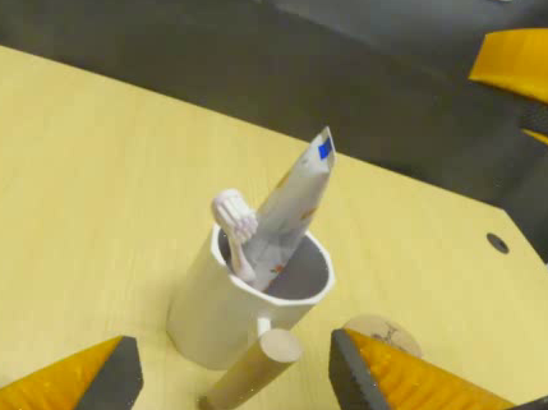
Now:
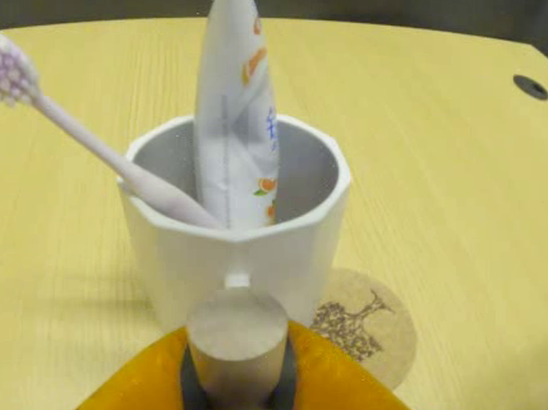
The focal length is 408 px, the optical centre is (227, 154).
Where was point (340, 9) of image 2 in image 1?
[379, 155]
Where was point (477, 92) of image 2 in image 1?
[460, 238]
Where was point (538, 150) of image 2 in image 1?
[495, 287]
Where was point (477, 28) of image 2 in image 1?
[469, 191]
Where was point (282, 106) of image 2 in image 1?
[337, 219]
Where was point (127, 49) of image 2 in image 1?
[225, 138]
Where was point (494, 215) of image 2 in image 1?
[462, 321]
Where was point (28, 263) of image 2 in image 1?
[171, 283]
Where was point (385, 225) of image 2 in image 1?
[398, 311]
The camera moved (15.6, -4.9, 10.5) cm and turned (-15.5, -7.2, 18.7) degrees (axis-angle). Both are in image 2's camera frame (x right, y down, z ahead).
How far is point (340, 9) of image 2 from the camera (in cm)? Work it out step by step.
In image 1: (379, 155)
Lens distortion: too large to triangulate
Estimated depth ≈ 52.7 cm
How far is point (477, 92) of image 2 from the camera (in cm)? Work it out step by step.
In image 1: (460, 238)
Lens distortion: too large to triangulate
Estimated depth ≈ 45.2 cm
